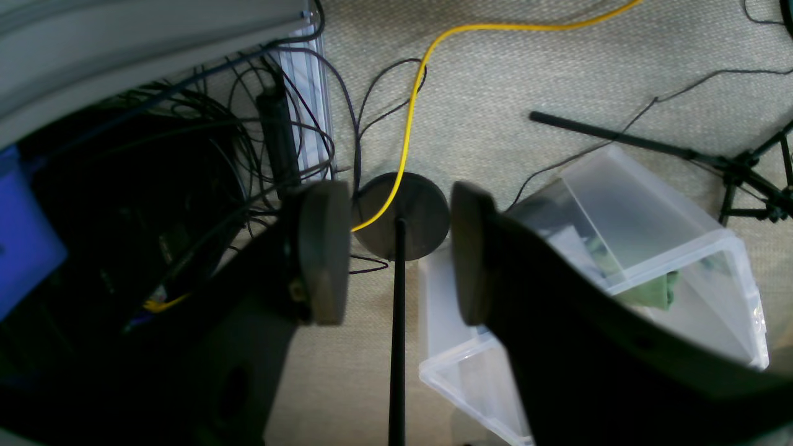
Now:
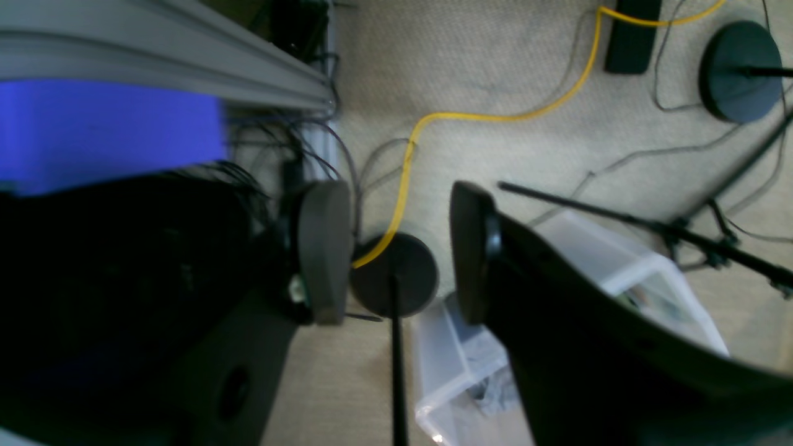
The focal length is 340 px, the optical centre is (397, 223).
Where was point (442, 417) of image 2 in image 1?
[450, 377]
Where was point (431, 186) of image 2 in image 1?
[446, 118]
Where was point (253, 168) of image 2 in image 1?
[223, 96]
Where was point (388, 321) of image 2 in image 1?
[393, 265]
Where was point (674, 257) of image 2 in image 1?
[731, 202]
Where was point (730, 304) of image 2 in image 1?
[778, 247]
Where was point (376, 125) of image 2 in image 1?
[374, 39]
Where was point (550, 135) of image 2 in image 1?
[608, 47]
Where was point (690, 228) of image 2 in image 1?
[756, 168]
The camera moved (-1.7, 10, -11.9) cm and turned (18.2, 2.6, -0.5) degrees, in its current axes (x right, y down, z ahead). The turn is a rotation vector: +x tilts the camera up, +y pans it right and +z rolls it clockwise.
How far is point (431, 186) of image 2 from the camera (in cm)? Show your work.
Same point in image 1: (446, 118)
Lens distortion: small
Without the rotation = (446, 118) rotated by (-18.2, -2.6, 0.5) degrees = (429, 230)
Disparity in y = 230 - 186 = 44 px
Pixels from centre = 230 - 223 = 7 px
Depth = (focal length * move down - pixels from centre * move ahead) / disparity = (340 * 10 - 7 * (-11.9)) / 44 = (3400 - (-83.3)) / 44 = 3483.3 / 44 = 79.2 cm
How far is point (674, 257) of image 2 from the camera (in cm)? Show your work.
Same point in image 1: (731, 202)
Lens distortion: small
Without the rotation = (731, 202) rotated by (-18.2, -2.6, 0.5) degrees = (712, 313)
Disparity in y = 313 - 257 = 56 px
Pixels from centre = 313 - 223 = 90 px
Depth = (focal length * move down - pixels from centre * move ahead) / disparity = (340 * 10 - 90 * (-11.9)) / 56 = (3400 - (-1071)) / 56 = 4471 / 56 = 79.8 cm
